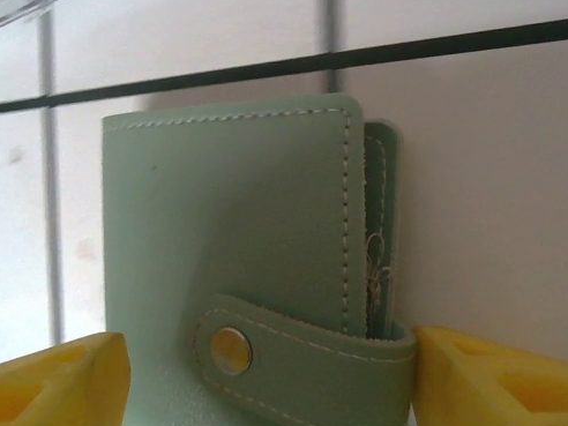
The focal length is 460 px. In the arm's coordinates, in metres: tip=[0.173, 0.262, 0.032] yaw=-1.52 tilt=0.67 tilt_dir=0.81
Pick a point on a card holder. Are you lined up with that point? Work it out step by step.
Card holder: at (234, 240)
Where the gripper would land if it went straight down: (265, 354)
Gap right in the image ≈ -0.006 m
Gap up in the image ≈ 0.023 m
Image right, in the arm's axes = (cos(yaw), sin(yaw)) = (cos(-1.52), sin(-1.52)) = (0.051, -0.999)
Image up, in the arm's axes = (-sin(yaw), cos(yaw)) = (0.999, 0.051)
Move = gap right × image right + gap up × image up = -0.006 × (0.051, -0.999) + 0.023 × (0.999, 0.051) = (0.023, 0.007) m
Goal = tip + move = (0.173, 0.262) + (0.023, 0.007) = (0.196, 0.269) m
Distance to move = √(0.023² + 0.007²) = 0.024 m
Lined up (within 0.02 m)? 0.024 ≥ 0.02, so no
